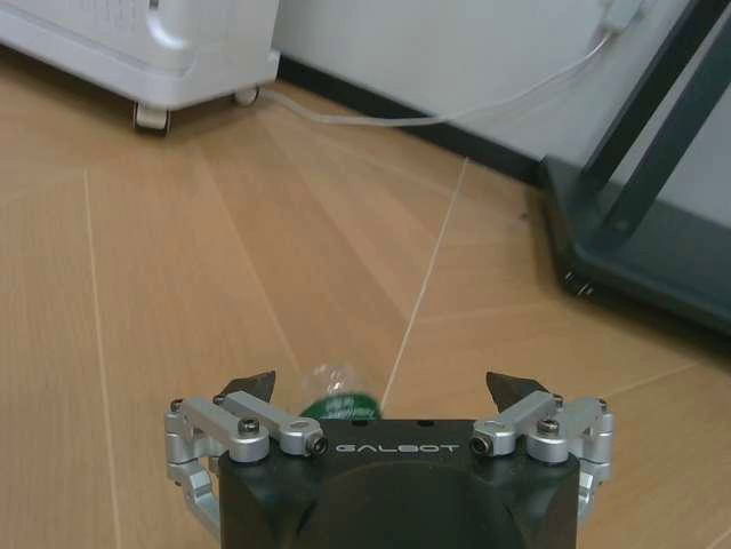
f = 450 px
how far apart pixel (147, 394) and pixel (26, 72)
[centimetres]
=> around 62.7 centimeters
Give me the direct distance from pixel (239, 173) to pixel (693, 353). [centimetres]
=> around 69.2 centimeters
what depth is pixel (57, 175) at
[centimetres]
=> around 50.2 centimeters
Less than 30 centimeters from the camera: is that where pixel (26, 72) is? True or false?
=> false
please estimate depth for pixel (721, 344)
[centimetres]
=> around 66.5 centimeters
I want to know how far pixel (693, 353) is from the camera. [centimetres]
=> around 62.3 centimeters
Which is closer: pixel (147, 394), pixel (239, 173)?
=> pixel (147, 394)
